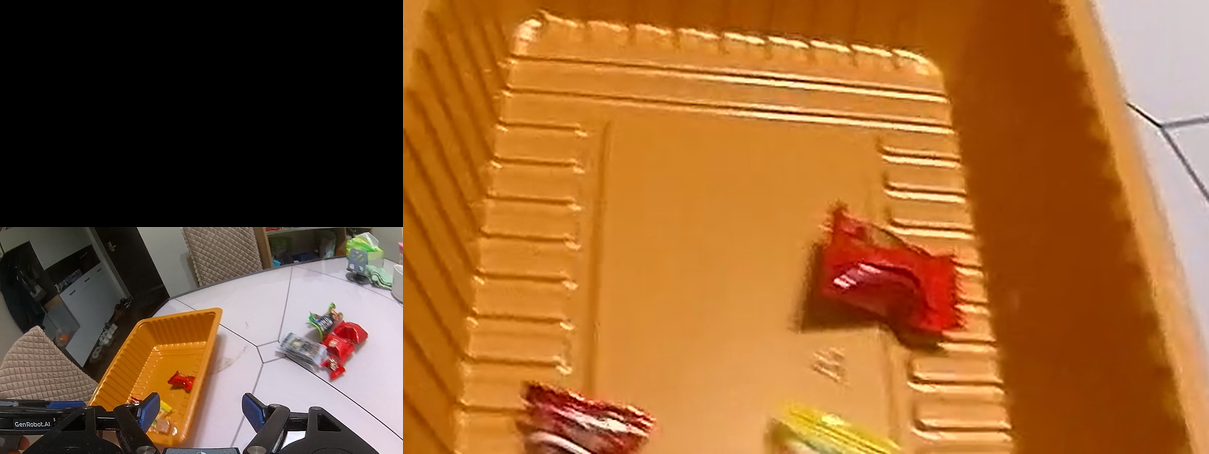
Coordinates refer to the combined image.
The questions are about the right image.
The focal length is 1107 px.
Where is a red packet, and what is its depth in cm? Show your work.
Position in the image: (881, 287)
Opposite edges: (822, 247), (957, 306)
Size in pixels = sqrt((957 - 822)**2 + (306 - 247)**2) = 147 px
Actual size ~ 4.6 cm
Distance = focal length * actual size / size in pixels = 1107 * 4.6 / 147 = 34.6 cm
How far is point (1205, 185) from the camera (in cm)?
40.7
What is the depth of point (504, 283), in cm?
31.9
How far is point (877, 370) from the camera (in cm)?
32.4
